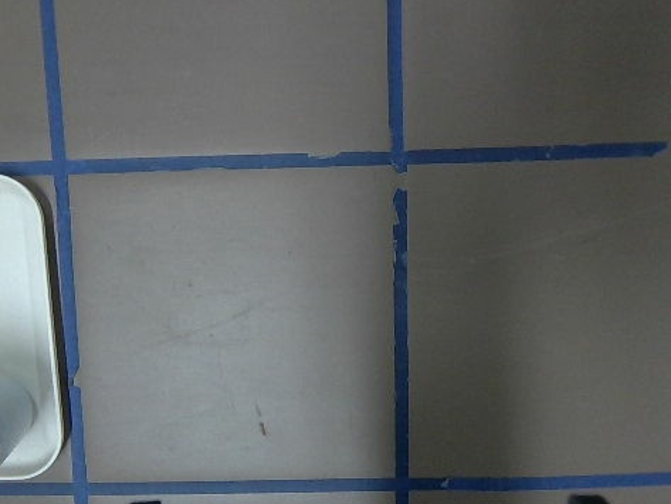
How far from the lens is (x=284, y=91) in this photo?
46.2 centimetres

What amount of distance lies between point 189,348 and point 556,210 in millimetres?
281

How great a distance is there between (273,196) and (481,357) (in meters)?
0.19

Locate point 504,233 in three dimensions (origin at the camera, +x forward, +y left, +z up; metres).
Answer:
(0.472, -0.119, 0.013)

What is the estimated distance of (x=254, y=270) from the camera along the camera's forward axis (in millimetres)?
472

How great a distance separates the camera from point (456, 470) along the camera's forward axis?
485mm

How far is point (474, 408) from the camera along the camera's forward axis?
482mm

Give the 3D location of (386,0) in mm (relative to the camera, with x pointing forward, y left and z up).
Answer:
(458, -35, 171)

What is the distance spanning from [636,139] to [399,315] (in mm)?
204

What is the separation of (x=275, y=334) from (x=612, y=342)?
242 mm

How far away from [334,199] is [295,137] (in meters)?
0.05

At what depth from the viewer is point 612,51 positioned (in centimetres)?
46.3

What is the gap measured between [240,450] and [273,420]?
1.33 inches

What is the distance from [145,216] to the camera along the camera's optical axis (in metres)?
0.47

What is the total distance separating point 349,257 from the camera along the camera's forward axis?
47.2 cm

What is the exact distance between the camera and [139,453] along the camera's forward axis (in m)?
0.48

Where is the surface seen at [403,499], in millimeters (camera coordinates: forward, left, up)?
(487, -51, -184)

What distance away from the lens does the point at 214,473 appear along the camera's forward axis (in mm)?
484
